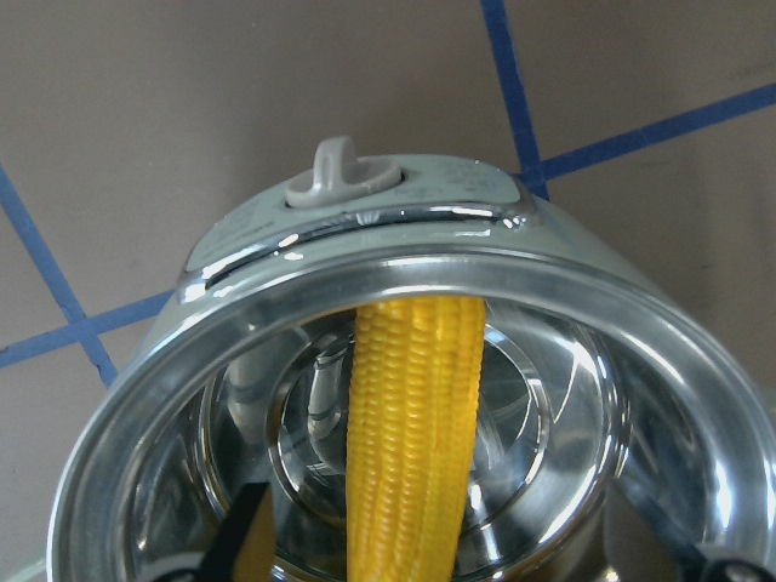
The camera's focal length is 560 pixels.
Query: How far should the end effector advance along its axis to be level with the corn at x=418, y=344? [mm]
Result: Around 42 mm.
